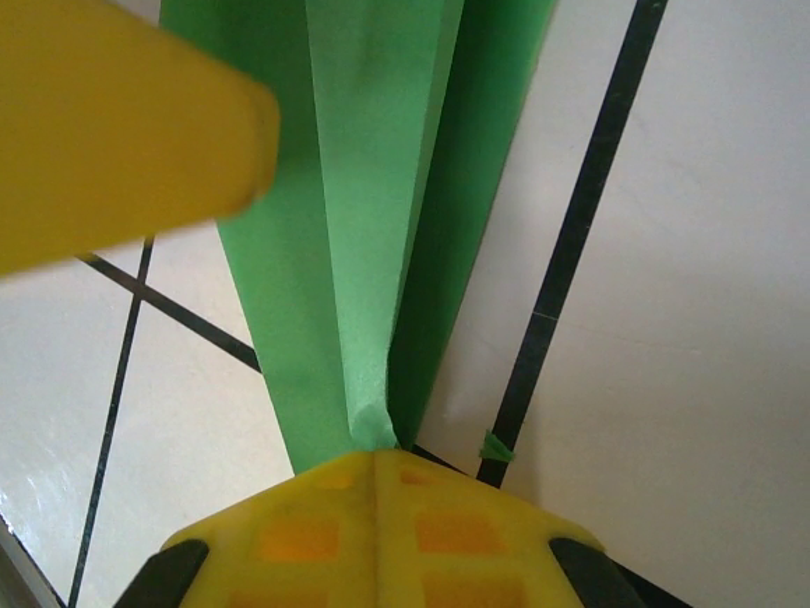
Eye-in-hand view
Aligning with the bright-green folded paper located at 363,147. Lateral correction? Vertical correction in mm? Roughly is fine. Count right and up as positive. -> (-2, +52)
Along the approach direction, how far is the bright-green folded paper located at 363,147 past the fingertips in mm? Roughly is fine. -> 18
